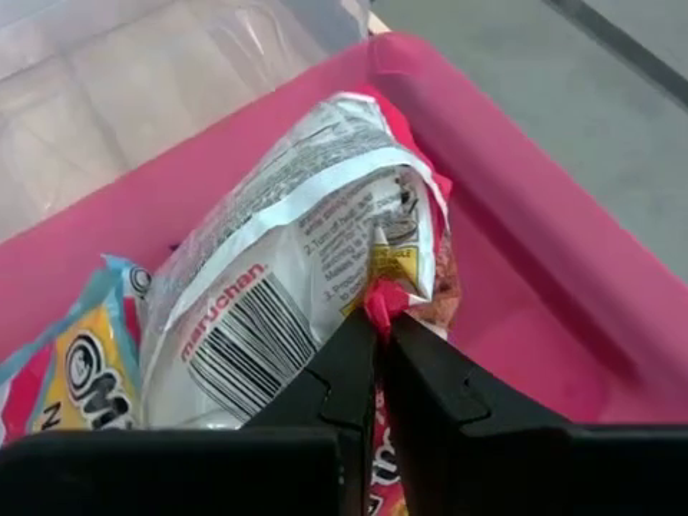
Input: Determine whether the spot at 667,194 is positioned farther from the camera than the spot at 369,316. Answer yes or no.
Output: Yes.
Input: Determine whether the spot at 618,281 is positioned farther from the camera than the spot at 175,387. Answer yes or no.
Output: Yes.
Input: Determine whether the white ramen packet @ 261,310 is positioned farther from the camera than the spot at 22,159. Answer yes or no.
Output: No.
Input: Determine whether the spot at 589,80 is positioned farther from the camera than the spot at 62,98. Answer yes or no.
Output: Yes.
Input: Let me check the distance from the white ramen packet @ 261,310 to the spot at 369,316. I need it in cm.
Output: 2.4
